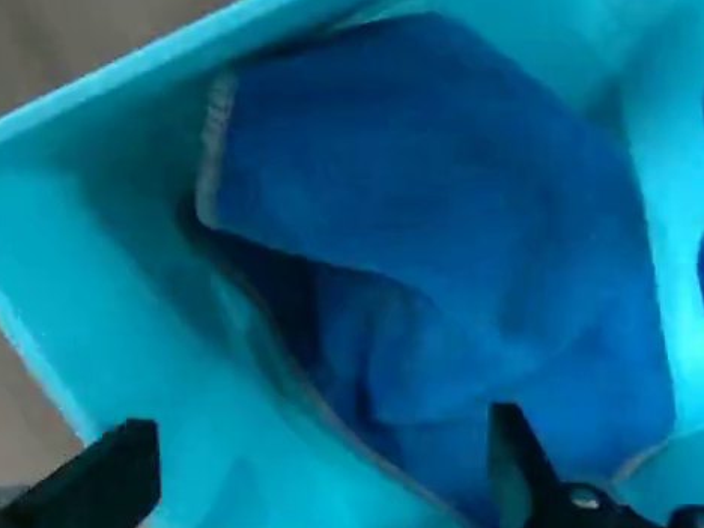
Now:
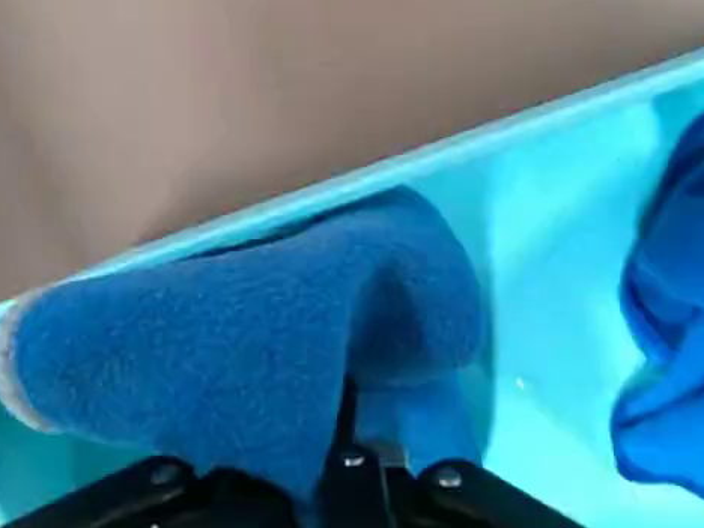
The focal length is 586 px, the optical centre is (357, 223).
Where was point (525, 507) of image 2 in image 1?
on the gripper
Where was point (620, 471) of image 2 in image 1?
out of view
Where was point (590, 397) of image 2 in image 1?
[675, 235]
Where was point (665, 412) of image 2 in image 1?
out of view
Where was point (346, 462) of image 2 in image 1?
on the gripper
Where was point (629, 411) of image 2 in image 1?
out of view
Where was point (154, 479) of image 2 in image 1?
on the gripper
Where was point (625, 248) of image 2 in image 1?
out of view
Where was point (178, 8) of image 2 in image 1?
out of view
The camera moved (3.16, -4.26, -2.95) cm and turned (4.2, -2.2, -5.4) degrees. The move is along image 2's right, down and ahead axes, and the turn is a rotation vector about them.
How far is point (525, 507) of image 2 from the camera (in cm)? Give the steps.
Same point in image 1: it moves with the camera, so can't triangulate
Estimated depth: about 9.4 cm
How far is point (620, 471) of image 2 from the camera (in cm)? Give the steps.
Same point in image 1: out of view, so can't triangulate
Estimated depth: about 25.3 cm
